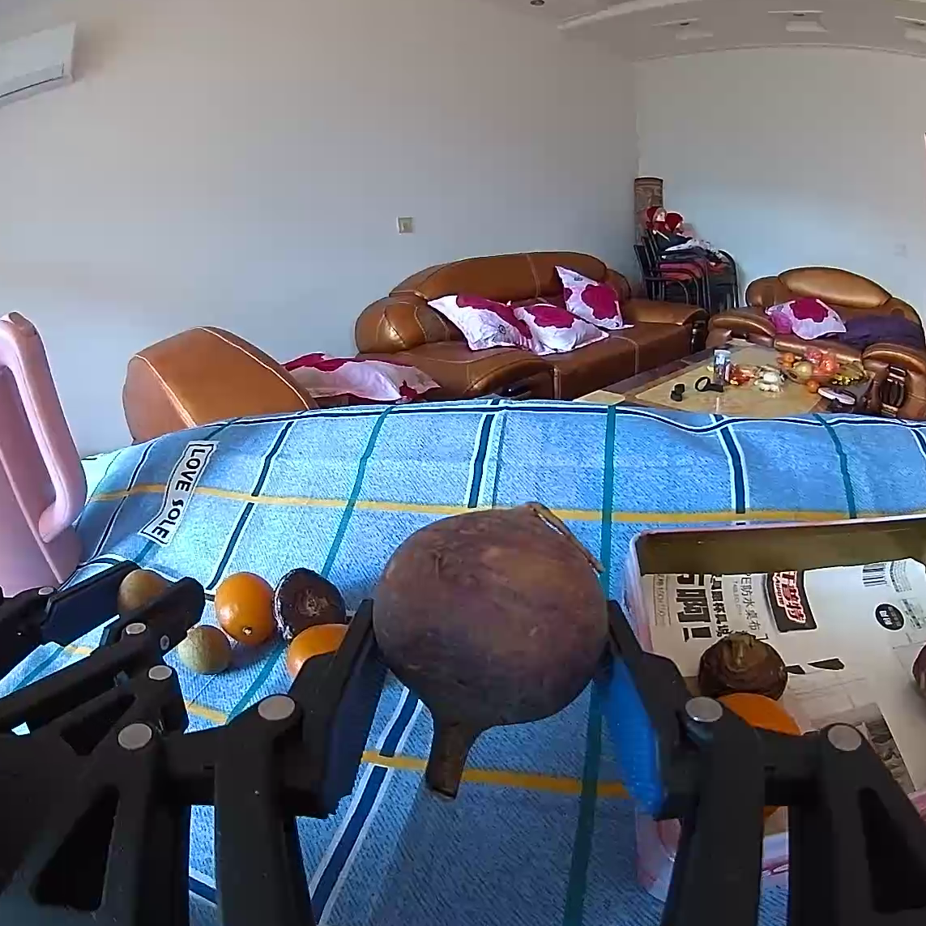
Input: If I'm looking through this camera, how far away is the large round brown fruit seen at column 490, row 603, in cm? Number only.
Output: 8.7
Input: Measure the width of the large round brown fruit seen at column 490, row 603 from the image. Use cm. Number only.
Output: 4.3
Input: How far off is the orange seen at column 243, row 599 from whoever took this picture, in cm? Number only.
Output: 22.6
